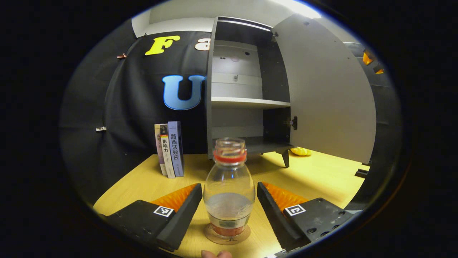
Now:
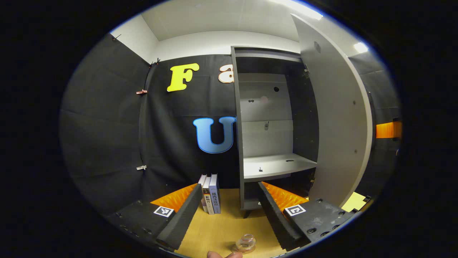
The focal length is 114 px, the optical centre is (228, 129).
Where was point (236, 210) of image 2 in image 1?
[204, 173]
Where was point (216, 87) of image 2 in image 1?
[191, 52]
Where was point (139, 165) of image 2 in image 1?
[99, 126]
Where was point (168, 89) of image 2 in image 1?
[146, 53]
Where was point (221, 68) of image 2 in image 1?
[199, 40]
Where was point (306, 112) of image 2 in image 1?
[274, 66]
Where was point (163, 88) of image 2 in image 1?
[142, 53]
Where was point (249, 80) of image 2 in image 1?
[224, 44]
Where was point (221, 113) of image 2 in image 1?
[191, 73]
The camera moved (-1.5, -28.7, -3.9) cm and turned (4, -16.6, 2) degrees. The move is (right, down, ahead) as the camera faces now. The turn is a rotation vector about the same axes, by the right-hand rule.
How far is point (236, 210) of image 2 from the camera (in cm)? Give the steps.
Same point in image 1: (204, 173)
Lens distortion: too large to triangulate
Depth ~ 51.8 cm
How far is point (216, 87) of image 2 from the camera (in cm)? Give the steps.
Same point in image 1: (191, 52)
Lens distortion: too large to triangulate
Depth ~ 87.3 cm
